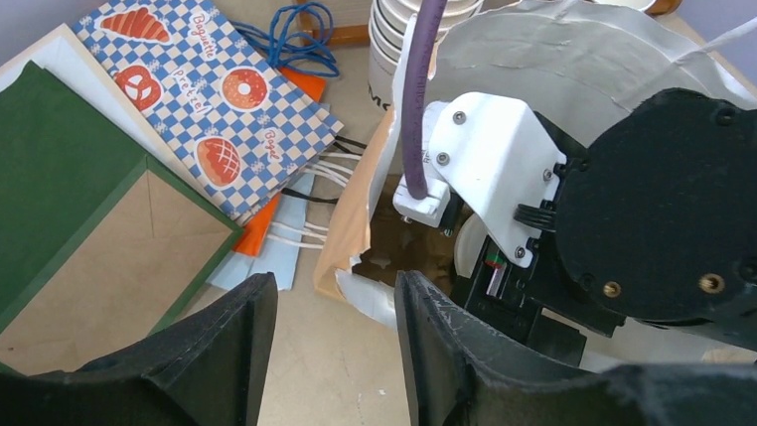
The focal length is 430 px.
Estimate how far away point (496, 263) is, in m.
0.21
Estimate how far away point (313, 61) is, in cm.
48.8
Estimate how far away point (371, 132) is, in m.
0.47
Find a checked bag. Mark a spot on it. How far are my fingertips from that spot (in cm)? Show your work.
Where the fingertips would meet: pixel (337, 280), depth: about 14.8 cm
Checked bag: pixel (211, 95), depth: about 42.4 cm
Ahead = object depth - fingertip depth = 42.4 - 14.8 = 27.6 cm
Right of the fingertips: about -14.1 cm
Down from the fingertips: about -13.7 cm
Total distance = sqrt(ahead^2 + right^2 + down^2) = sqrt(27.6^2 + (-14.1)^2 + (-13.7)^2) = 33.9 cm
